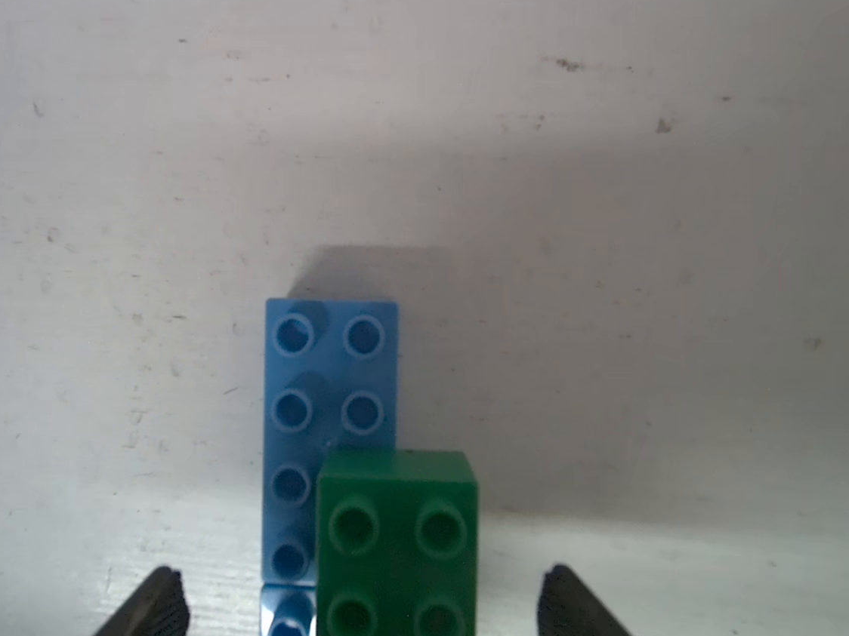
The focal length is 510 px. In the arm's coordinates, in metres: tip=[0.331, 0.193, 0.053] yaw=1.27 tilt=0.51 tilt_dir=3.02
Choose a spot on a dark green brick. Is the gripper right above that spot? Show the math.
Dark green brick: pixel (394, 608)
Spot straight below the gripper: (366, 588)
Offset right in the image: about 0.005 m
Offset up in the image: about -0.003 m
Image right, in the arm's axes = (cos(yaw), sin(yaw)) = (cos(1.27), sin(1.27)) = (0.296, 0.955)
Image up, in the arm's axes = (-sin(yaw), cos(yaw)) = (-0.955, 0.296)
Move = offset right * image right + offset up * image up = 0.005 * (0.296, 0.955) + (-0.003) * (-0.955, 0.296) = (0.004, 0.004) m
Goal = tip + move = (0.331, 0.193) + (0.004, 0.004) = (0.335, 0.197) m
Length of the move = sqrt(0.004^2 + 0.004^2) = 0.006 m
Lined up (within 0.02 m)? 0.006 < 0.02, so yes
